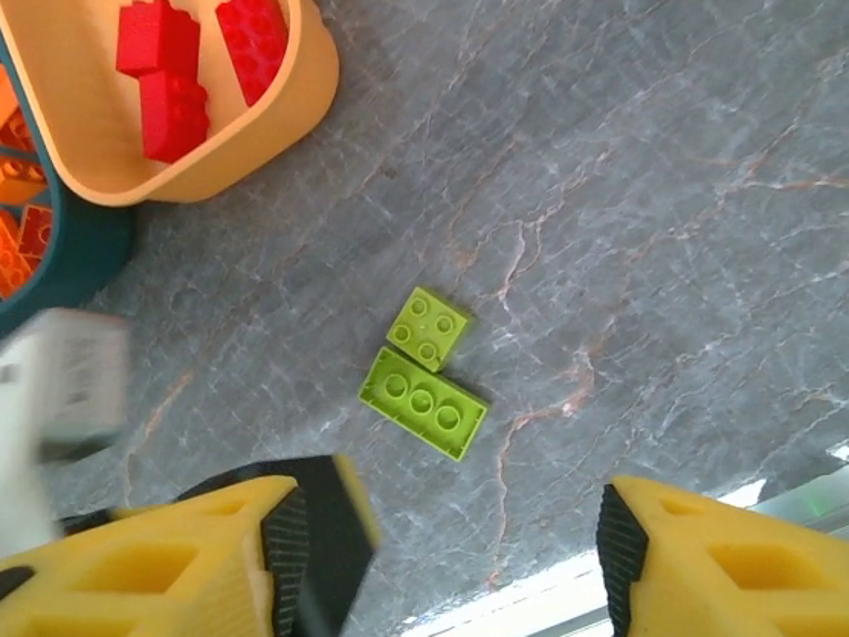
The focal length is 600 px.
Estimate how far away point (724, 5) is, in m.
0.28
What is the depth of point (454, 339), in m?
0.29
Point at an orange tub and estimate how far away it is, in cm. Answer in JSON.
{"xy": [298, 101], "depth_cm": 29.7}
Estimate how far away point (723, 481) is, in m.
0.27
